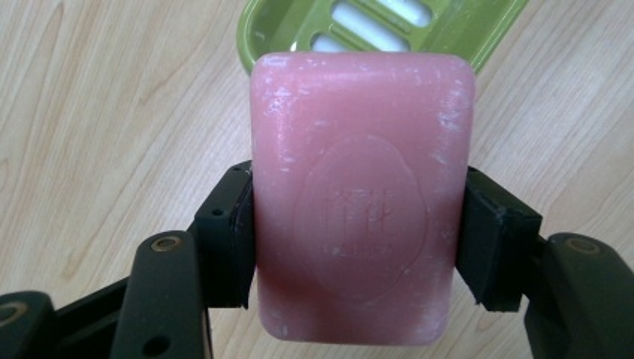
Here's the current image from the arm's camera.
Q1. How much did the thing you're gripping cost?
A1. I can't tell its price from a photo.

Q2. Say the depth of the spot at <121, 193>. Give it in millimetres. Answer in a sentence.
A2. Looking through the camera, the spot at <121, 193> is about 181 millimetres away.

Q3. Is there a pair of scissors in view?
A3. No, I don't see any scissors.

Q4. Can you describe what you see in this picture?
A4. A black gripper is holding a pink bar of soap above a light wood-grain surface, with part of a green slotted dish behind it.

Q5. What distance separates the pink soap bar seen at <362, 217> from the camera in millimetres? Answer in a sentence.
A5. The distance from the camera to the pink soap bar seen at <362, 217> is 74 millimetres.

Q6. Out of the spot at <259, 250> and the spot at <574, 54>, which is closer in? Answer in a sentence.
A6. In the depth comparison of the spot at <259, 250> and the spot at <574, 54>, the closer one is the spot at <259, 250>.

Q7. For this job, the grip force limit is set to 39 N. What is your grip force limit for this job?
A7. My grip force limit is 39 N.

